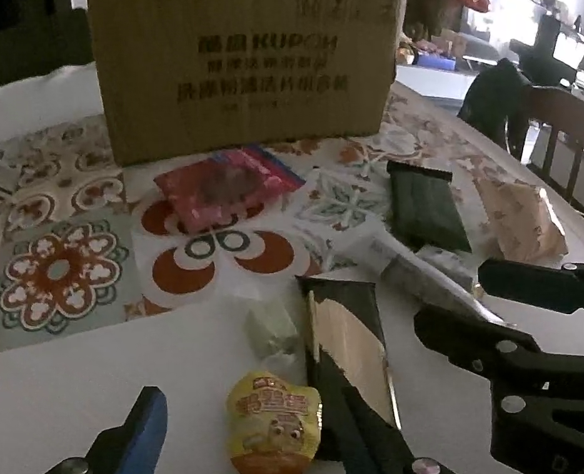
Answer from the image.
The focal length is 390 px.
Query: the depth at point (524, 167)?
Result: 333 mm
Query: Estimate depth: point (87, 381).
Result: 136 mm
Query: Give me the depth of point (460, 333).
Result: 124 mm
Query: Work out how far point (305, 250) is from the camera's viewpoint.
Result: 211 mm
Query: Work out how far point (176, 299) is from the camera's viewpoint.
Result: 175 mm
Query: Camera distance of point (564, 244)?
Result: 228 mm
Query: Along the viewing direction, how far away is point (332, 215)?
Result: 238 mm
